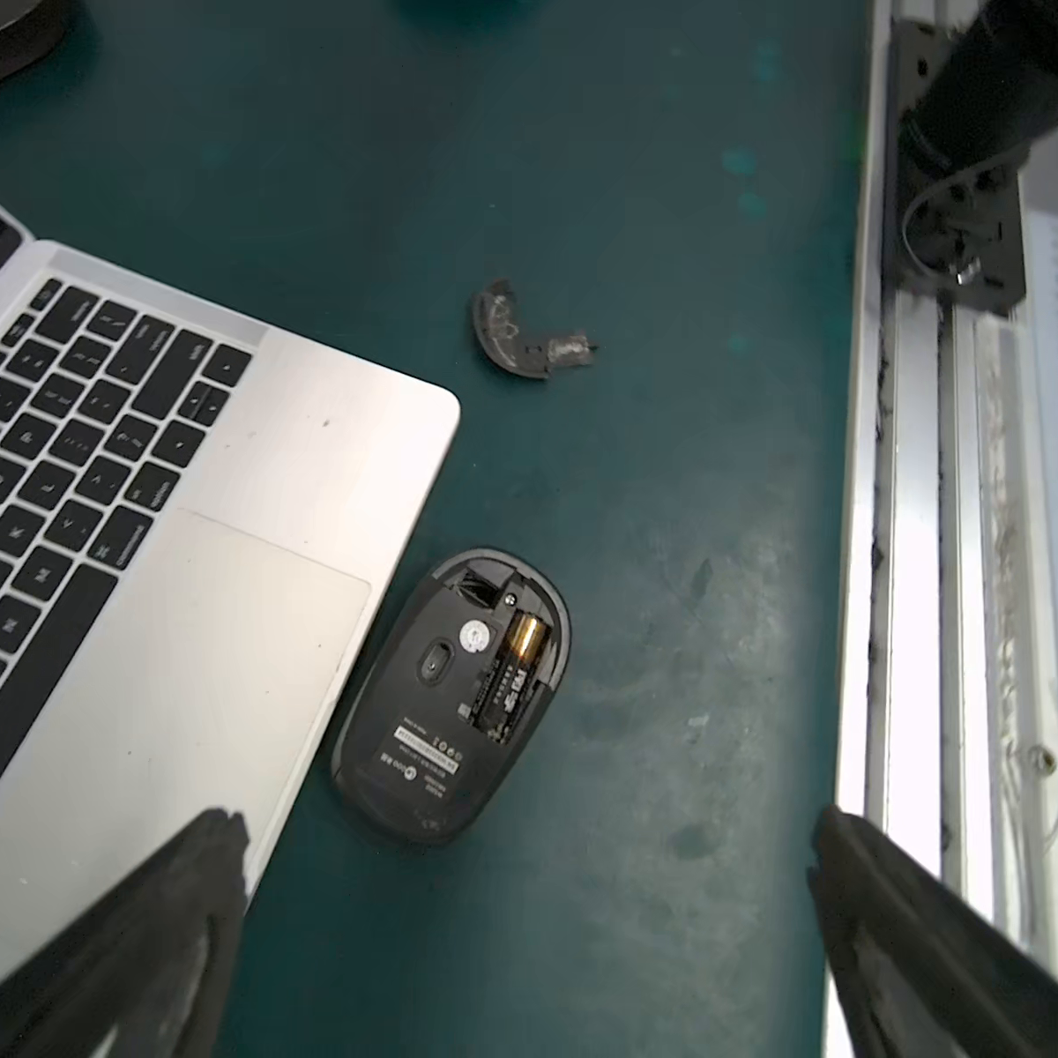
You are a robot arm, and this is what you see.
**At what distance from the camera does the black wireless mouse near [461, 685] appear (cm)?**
19.8 centimetres

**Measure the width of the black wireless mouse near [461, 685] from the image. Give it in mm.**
57 millimetres

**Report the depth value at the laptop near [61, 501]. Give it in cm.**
23.1 centimetres

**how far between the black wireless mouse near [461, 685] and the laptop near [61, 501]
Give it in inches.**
6.8 inches

